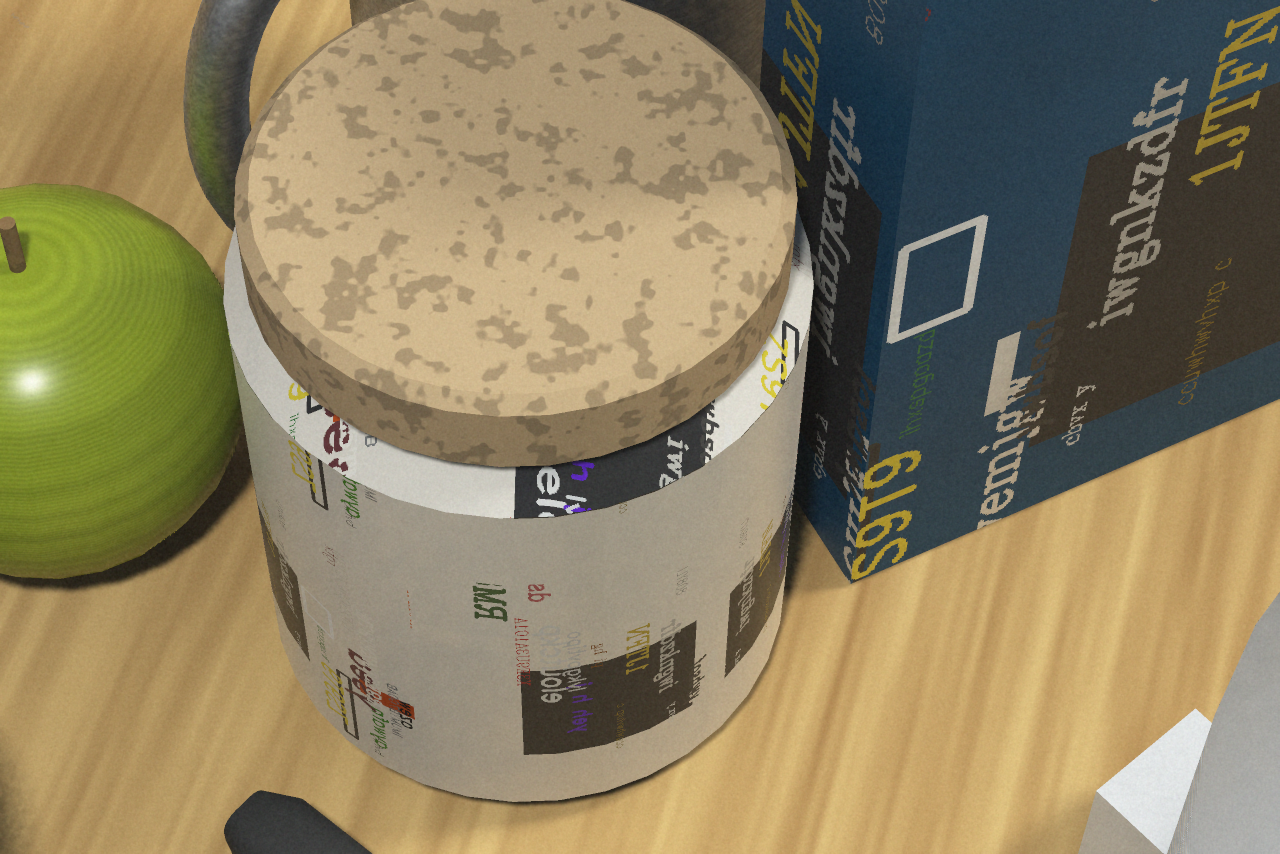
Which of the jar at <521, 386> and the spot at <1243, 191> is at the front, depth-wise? the jar at <521, 386>
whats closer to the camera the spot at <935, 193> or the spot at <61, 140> the spot at <935, 193>
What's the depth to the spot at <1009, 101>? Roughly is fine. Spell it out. thirty-nine centimetres
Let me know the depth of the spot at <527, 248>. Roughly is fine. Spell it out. thirty-eight centimetres
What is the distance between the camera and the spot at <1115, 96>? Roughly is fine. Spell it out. forty centimetres
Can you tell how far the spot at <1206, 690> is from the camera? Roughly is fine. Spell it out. forty-six centimetres
